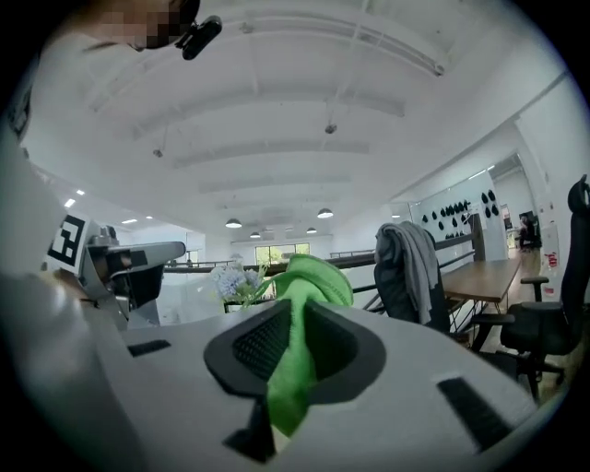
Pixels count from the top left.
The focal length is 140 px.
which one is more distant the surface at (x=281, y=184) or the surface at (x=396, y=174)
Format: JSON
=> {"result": "surface at (x=281, y=184)"}
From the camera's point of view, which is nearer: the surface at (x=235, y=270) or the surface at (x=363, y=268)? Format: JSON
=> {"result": "surface at (x=235, y=270)"}
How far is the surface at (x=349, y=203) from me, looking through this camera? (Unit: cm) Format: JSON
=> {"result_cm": 519}
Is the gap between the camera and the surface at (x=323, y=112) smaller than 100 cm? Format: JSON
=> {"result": false}
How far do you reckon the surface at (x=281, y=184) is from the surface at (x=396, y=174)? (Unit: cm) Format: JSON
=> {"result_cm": 346}
